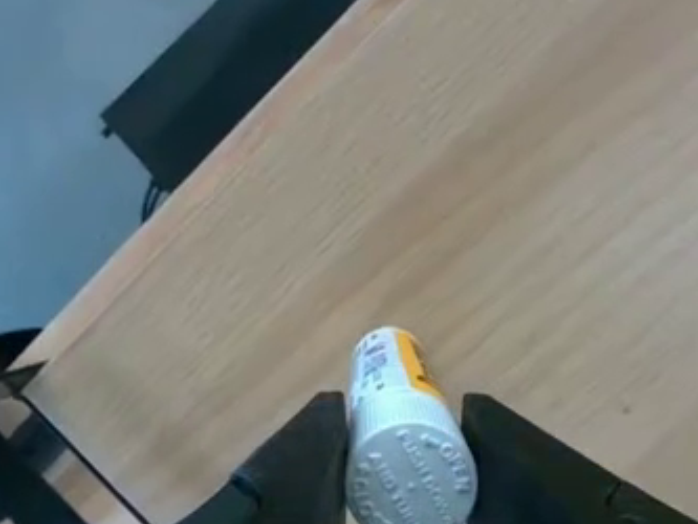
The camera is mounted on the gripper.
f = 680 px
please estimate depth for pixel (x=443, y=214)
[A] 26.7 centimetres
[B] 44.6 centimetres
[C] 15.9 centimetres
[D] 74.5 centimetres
[C] 15.9 centimetres

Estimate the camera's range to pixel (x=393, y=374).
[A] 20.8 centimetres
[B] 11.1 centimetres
[B] 11.1 centimetres

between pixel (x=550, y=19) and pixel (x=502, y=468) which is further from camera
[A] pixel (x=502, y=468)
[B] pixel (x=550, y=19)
[B] pixel (x=550, y=19)

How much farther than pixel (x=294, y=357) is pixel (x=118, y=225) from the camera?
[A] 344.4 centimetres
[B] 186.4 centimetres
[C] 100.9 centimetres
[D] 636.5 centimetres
[C] 100.9 centimetres

